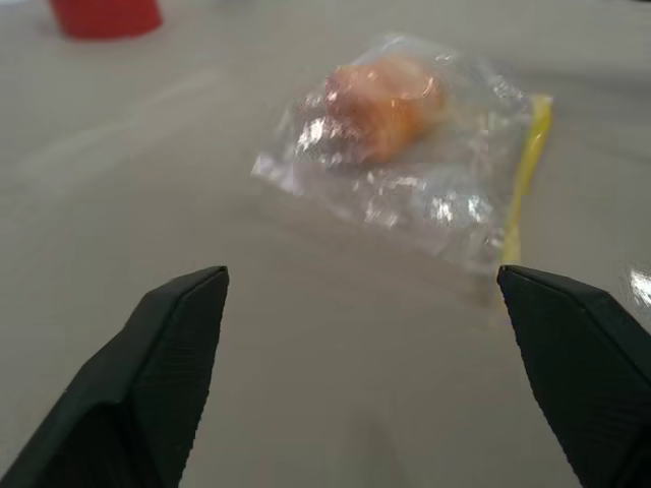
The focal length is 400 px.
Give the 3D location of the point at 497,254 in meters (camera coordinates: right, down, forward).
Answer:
(0.085, 0.004, 0.197)

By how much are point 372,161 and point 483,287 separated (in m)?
0.109

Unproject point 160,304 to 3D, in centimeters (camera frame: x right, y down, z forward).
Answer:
(-3.0, 1.1, 7.2)

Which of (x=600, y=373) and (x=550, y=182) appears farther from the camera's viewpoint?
(x=550, y=182)

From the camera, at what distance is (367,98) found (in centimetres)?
26.7

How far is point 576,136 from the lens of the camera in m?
0.276

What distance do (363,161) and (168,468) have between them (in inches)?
8.43

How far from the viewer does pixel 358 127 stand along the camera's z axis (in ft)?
0.879

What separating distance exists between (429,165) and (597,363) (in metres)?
0.197

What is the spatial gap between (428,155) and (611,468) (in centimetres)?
21.7

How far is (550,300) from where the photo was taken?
0.080 m

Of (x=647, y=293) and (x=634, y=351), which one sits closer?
(x=634, y=351)

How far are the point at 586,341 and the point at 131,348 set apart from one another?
0.076 meters

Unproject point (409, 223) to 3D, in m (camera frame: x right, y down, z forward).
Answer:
(0.044, -0.013, 0.214)

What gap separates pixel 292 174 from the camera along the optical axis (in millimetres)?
245

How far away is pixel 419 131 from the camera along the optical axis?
27.5 cm

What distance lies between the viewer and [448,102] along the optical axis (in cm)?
30.8

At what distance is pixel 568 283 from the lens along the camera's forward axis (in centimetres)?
8.1

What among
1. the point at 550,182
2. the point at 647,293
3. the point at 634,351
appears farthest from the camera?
the point at 550,182

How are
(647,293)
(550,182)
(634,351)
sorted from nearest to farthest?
(634,351) → (647,293) → (550,182)

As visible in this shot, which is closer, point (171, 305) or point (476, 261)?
point (171, 305)

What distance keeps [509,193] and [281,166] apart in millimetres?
137

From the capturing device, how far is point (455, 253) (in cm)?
19.8
